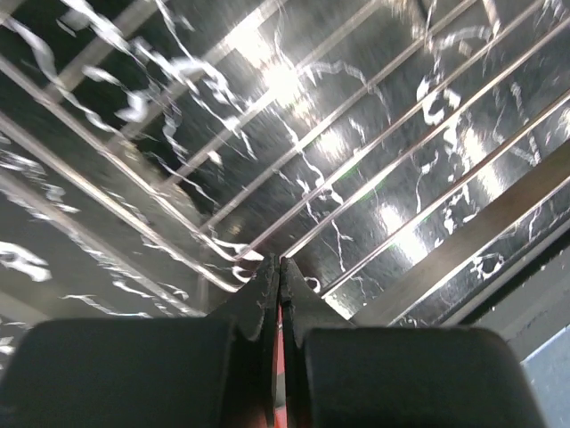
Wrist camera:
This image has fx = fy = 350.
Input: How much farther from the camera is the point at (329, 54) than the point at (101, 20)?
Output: Approximately 36 millimetres.
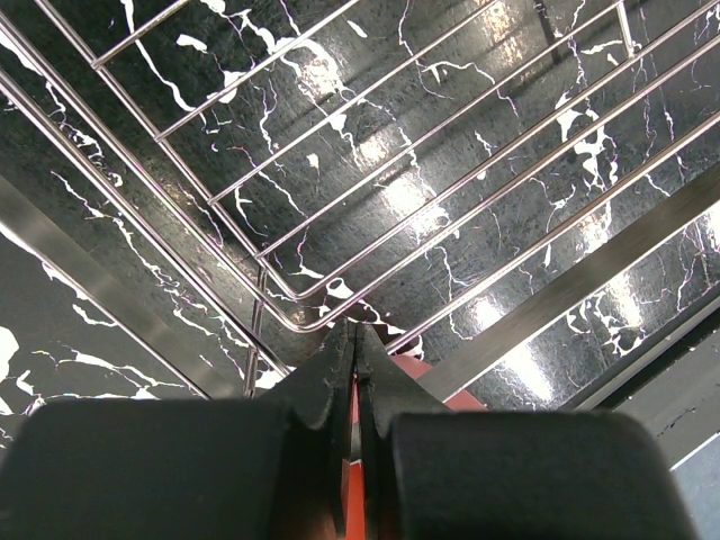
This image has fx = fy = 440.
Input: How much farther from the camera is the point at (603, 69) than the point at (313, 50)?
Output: Approximately 42 millimetres.
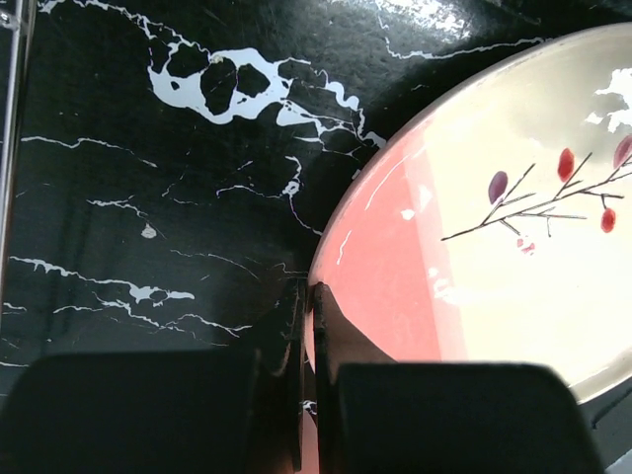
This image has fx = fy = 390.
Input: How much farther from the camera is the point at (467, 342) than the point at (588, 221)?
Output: Approximately 27 millimetres.
